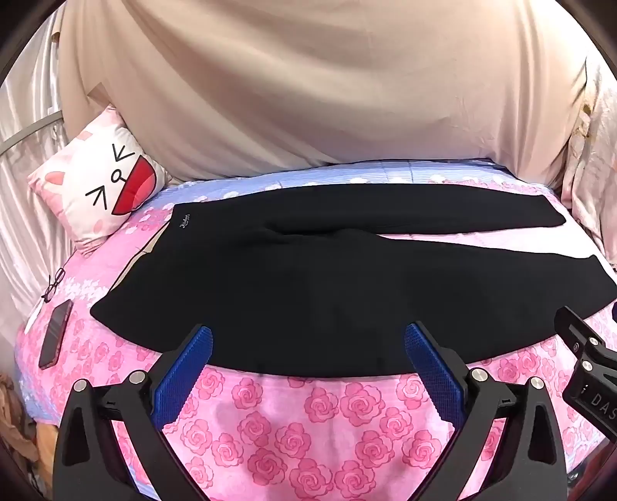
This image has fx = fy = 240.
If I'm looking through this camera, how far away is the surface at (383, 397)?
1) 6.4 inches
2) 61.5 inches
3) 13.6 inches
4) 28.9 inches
1

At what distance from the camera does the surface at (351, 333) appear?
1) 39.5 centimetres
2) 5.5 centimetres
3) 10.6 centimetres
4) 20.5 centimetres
4

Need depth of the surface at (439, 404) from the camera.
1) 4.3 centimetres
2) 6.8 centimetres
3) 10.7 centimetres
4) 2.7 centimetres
2

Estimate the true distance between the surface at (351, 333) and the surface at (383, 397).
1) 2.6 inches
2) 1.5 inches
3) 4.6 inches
1

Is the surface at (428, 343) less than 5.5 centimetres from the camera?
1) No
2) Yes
1

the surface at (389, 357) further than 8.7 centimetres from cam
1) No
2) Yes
2

